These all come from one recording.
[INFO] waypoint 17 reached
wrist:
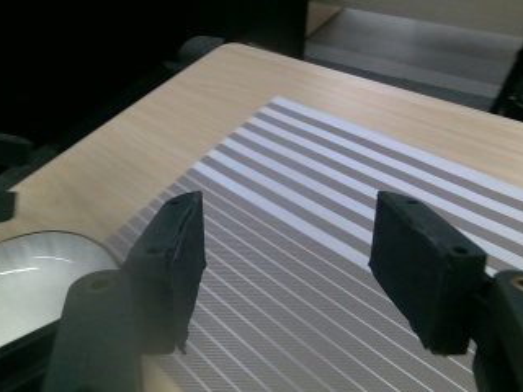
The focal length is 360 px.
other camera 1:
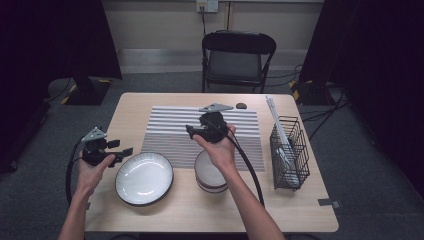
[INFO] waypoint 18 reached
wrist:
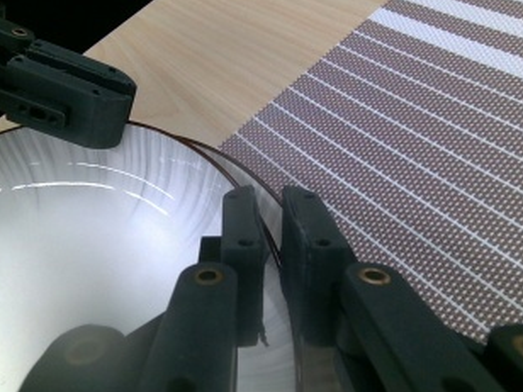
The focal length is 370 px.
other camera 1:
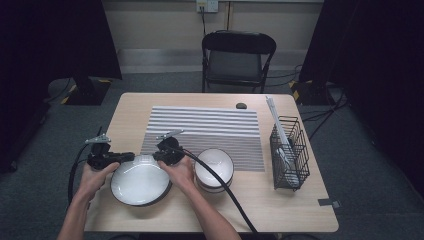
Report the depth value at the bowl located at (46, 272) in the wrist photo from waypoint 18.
Around 16.6 cm.
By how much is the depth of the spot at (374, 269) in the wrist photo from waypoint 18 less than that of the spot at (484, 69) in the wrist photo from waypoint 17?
145.4 cm.
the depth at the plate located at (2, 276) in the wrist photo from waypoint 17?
Around 28.0 cm.
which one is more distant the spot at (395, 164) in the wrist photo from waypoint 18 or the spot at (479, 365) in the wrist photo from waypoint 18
The spot at (395, 164) in the wrist photo from waypoint 18.
